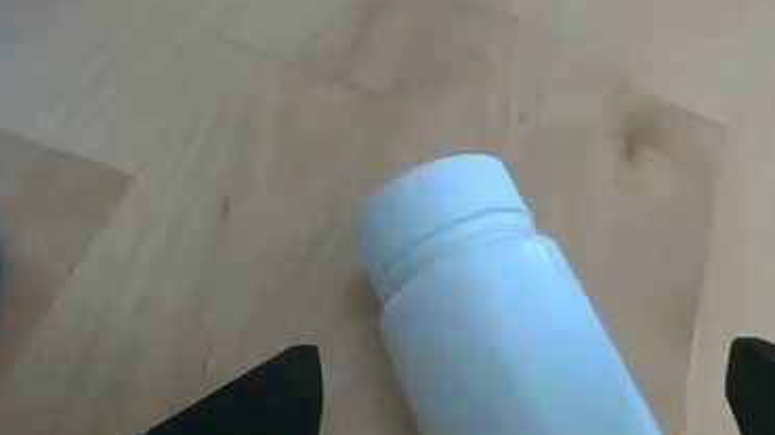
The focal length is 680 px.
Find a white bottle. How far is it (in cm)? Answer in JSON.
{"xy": [513, 364], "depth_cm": 11.3}
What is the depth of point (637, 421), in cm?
11.6
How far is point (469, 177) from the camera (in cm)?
12.7
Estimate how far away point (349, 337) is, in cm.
14.2
